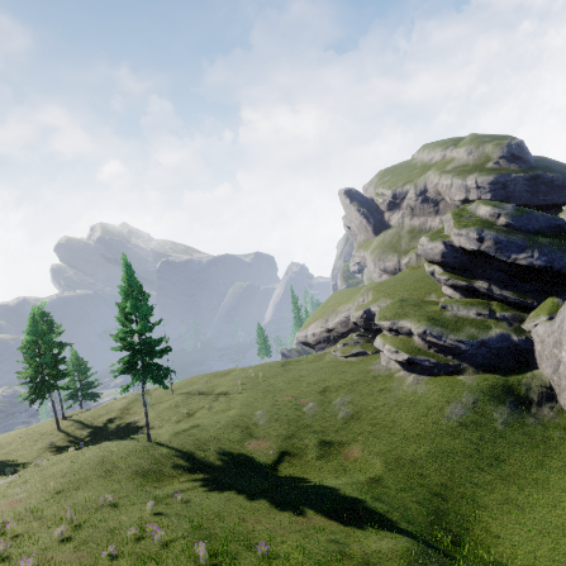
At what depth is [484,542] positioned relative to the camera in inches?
870

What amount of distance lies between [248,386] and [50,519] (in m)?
24.8

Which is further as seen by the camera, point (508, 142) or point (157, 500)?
point (508, 142)

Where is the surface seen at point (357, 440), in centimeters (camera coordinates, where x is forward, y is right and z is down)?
(3237, 597, 1227)

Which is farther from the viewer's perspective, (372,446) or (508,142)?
(508,142)

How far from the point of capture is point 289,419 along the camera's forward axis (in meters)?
36.4

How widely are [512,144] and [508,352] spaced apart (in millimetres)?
39706

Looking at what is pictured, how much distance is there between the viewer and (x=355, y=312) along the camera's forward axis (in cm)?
5349

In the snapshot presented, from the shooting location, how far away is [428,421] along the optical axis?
32.3 meters

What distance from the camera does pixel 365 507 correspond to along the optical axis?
943 inches

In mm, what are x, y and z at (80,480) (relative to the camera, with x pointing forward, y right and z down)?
(28485, -13353, 13037)

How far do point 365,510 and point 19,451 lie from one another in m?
35.7

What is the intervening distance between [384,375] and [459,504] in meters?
16.4

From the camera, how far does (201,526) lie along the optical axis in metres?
22.3

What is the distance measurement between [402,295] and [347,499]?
98.7 feet

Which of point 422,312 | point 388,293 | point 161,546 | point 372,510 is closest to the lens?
point 161,546

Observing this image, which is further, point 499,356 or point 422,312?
point 422,312

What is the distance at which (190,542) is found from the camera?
20.6 meters

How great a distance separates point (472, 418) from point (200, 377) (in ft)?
118

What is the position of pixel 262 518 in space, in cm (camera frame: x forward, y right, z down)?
(2335, -104, 1298)

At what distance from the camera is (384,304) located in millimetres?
50808

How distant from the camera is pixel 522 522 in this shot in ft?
74.8

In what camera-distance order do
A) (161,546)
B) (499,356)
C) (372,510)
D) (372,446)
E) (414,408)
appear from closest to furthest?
(161,546) → (372,510) → (372,446) → (414,408) → (499,356)
